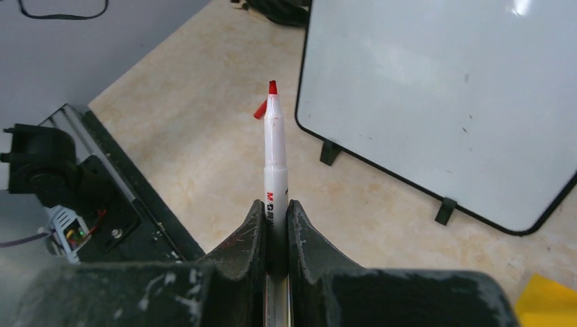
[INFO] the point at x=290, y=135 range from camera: 44.5 centimetres
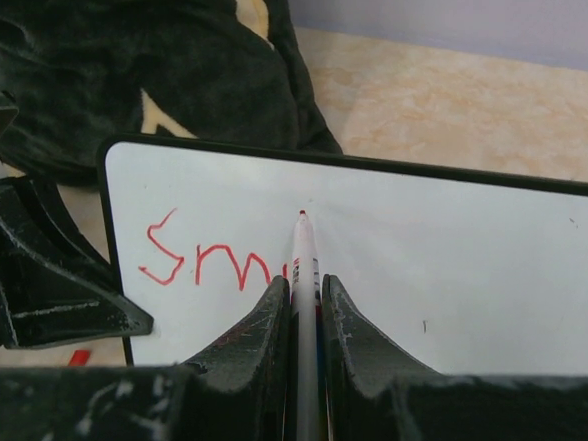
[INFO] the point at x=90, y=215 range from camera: 46.1 centimetres
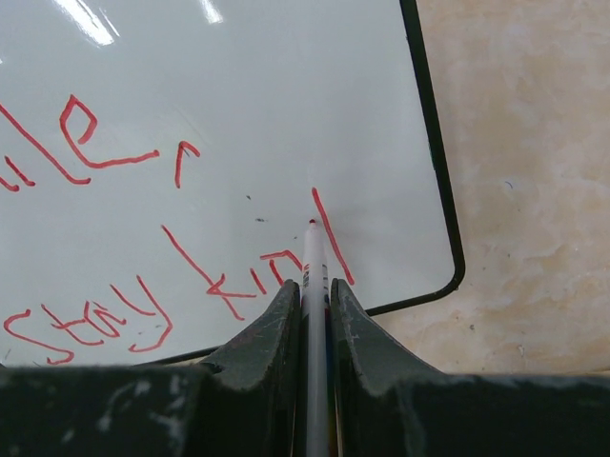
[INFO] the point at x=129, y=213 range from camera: 20.6 centimetres
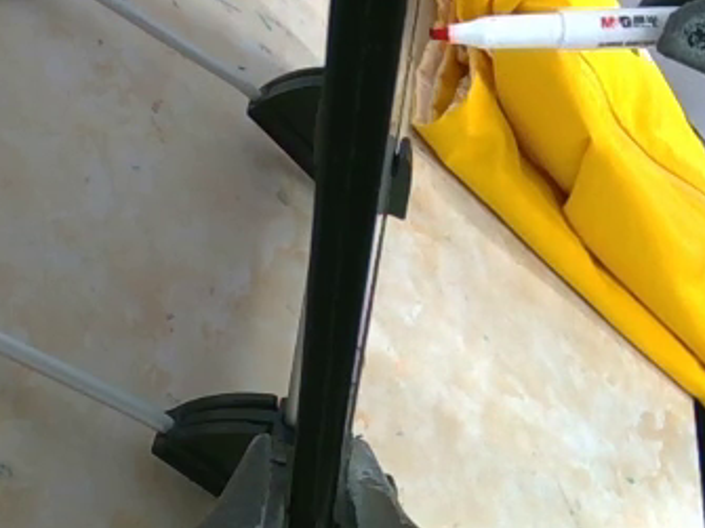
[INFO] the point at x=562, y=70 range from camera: 43.0 centimetres
